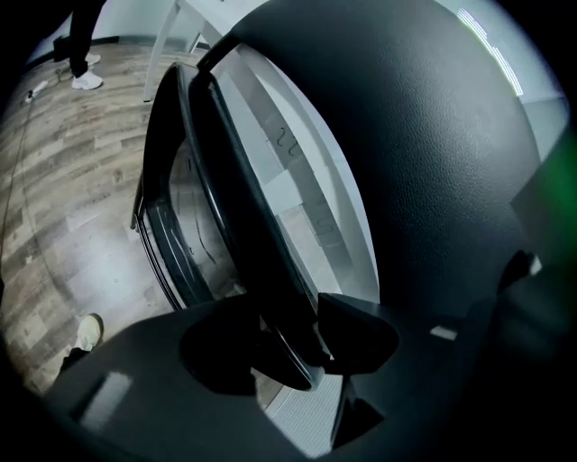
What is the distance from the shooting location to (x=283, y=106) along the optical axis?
0.113 metres

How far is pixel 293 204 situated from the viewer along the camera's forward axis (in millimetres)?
184

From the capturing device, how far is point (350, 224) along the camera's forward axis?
13.3 cm

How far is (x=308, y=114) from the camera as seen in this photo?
4.29 inches

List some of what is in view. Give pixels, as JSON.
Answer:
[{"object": "textured chair shell", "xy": [424, 135]}]

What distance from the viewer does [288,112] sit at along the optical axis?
11.4cm

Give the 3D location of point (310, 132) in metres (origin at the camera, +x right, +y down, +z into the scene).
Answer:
(0.023, -0.091, 0.113)

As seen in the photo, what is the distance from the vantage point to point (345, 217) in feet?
0.435

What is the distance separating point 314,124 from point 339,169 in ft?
0.165

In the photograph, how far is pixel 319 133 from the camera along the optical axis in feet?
0.364

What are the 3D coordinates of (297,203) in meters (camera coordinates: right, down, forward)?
(0.016, -0.033, 0.178)

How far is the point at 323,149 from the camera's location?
4.52 inches
